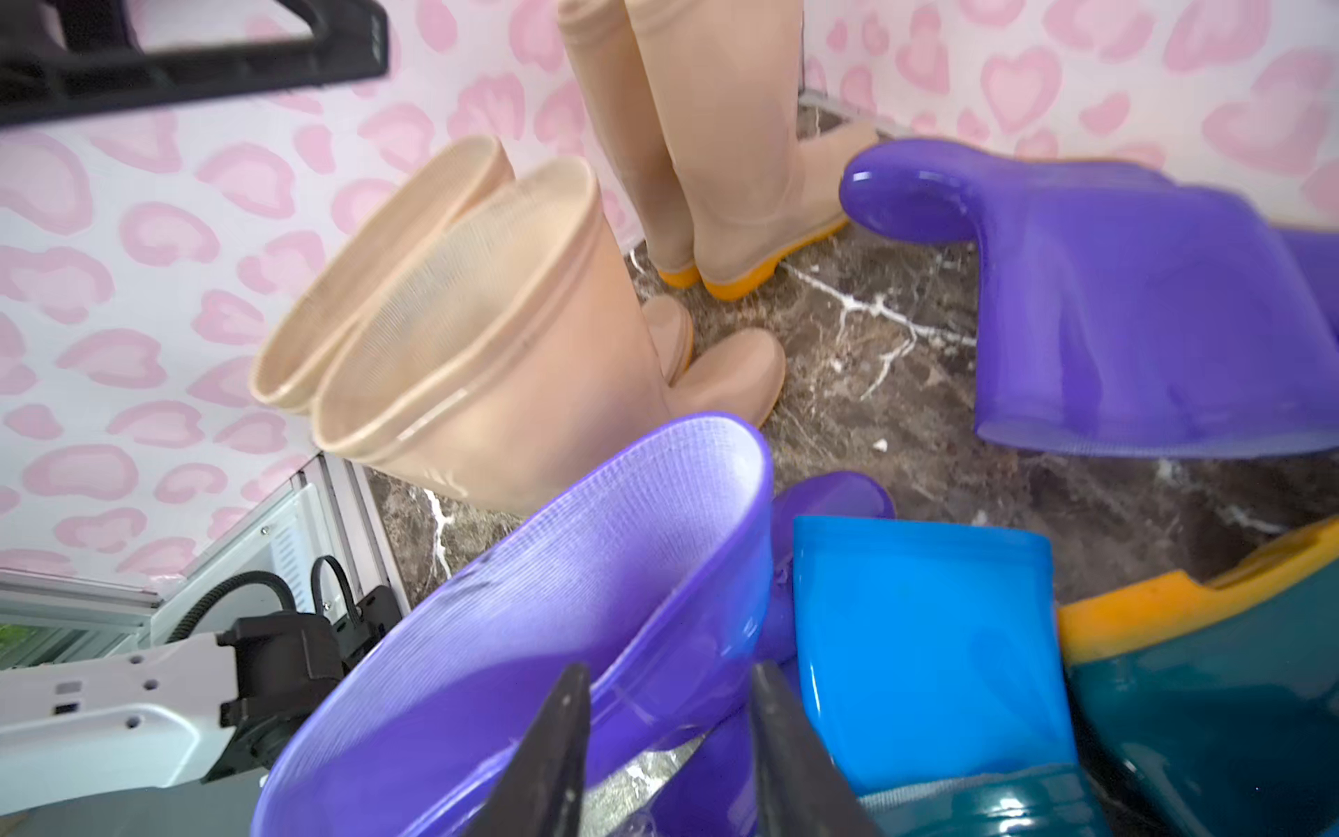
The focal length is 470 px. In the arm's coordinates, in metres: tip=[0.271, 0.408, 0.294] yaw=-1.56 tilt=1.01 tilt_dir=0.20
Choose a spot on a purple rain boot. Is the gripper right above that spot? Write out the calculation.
Purple rain boot: at (1155, 341)
Spot straight below the gripper: (784, 703)
Offset right in the image ≈ 0.250 m
Offset up in the image ≈ 0.178 m
Image right, in the arm's axes = (cos(yaw), sin(yaw)) = (cos(-1.56), sin(-1.56)) = (0.011, -1.000)
Image up, in the arm's axes = (-sin(yaw), cos(yaw)) = (1.000, 0.011)
Move = offset right · image right + offset up · image up = 0.250 · (0.011, -1.000) + 0.178 · (1.000, 0.011) = (0.181, -0.248) m
New position = tip + move = (0.271, 0.408) + (0.181, -0.248) = (0.452, 0.160) m
Length of the move = √(0.181² + (-0.248)²) = 0.307 m
Lined up (within 0.02 m)? 0.307 ≥ 0.02, so no
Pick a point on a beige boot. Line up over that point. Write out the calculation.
Beige boot: at (760, 181)
Spot straight below the gripper: (784, 703)
Offset right in the image ≈ 0.034 m (as if seen from straight overhead; perspective puts the point's pixel left of the landing spot)
Offset up in the image ≈ 0.370 m
Image right, in the arm's axes = (cos(yaw), sin(yaw)) = (cos(-1.56), sin(-1.56)) = (0.011, -1.000)
Image up, in the arm's axes = (-sin(yaw), cos(yaw)) = (1.000, 0.011)
Move = offset right · image right + offset up · image up = 0.034 · (0.011, -1.000) + 0.370 · (1.000, 0.011) = (0.370, -0.030) m
New position = tip + move = (0.271, 0.408) + (0.370, -0.030) = (0.641, 0.378) m
Length of the move = √(0.370² + (-0.030)²) = 0.371 m
Lined up before moving (within 0.02 m)? 0.371 ≥ 0.02, so no
